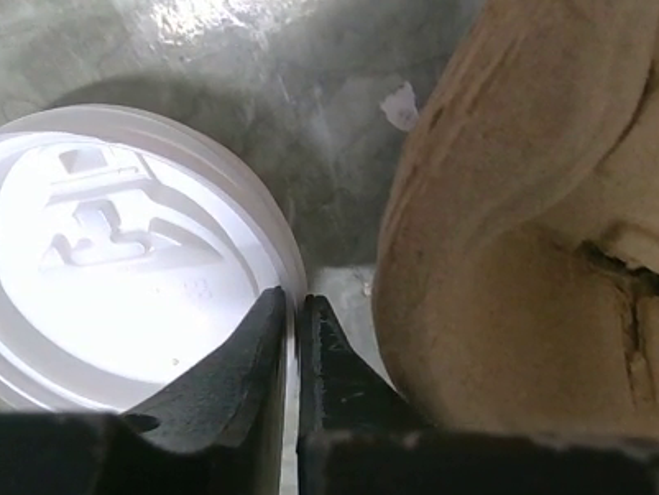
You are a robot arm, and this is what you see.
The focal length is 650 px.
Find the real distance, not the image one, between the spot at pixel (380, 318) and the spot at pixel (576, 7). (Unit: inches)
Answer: I'd say 1.9 in.
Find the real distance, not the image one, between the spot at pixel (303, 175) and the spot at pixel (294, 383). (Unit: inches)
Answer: I'd say 2.8 in.
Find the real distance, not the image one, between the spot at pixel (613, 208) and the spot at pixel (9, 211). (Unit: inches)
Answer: I'd say 5.5 in.
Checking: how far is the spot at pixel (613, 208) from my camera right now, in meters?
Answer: Estimated at 0.120 m.
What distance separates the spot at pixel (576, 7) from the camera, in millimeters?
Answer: Looks like 70 mm.
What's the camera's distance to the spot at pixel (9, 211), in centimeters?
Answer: Close to 16.1 cm.
